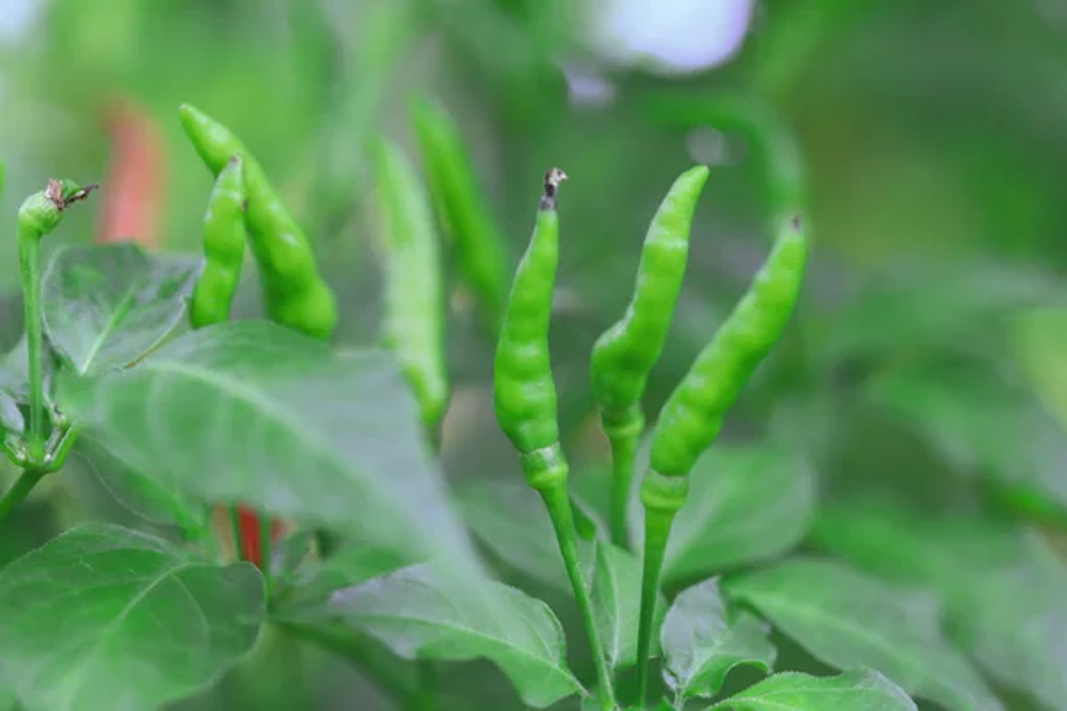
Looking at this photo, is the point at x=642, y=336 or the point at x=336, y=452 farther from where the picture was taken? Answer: The point at x=642, y=336
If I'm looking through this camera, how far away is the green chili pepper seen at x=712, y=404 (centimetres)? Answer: 21.5 centimeters
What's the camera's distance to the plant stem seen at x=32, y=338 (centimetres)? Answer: 20.6 centimeters
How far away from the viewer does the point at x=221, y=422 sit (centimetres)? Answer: 18.8 centimeters
